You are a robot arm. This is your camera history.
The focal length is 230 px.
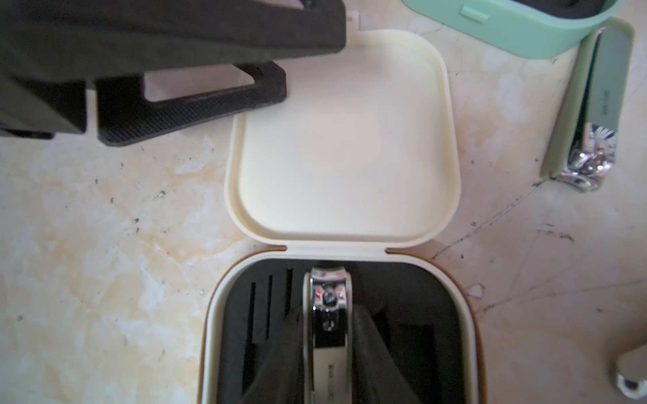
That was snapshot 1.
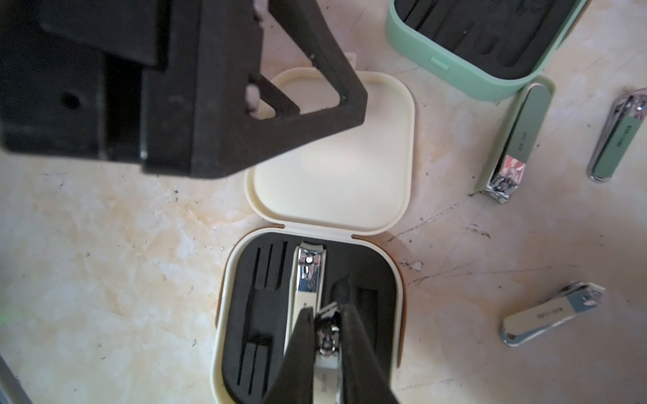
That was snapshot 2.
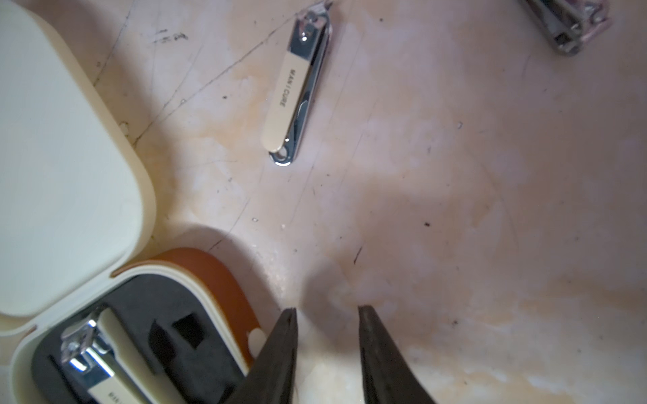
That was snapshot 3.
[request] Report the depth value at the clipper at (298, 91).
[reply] 3.8 inches
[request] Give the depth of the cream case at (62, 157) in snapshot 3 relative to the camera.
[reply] 4.2 inches
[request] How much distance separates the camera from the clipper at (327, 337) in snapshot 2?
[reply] 3.6 inches
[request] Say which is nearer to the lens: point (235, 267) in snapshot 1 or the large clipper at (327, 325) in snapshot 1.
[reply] the large clipper at (327, 325) in snapshot 1
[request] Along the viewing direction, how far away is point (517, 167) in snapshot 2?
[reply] 5.5 inches
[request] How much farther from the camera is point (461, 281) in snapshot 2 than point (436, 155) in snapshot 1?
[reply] 1.2 inches
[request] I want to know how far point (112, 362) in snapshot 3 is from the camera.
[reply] 3.9 inches
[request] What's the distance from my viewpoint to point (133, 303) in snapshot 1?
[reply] 4.7 inches
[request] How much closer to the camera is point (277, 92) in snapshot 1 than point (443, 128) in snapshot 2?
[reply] 1.6 inches
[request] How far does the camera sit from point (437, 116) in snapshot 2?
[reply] 6.3 inches
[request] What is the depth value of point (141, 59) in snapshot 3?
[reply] 4.1 inches
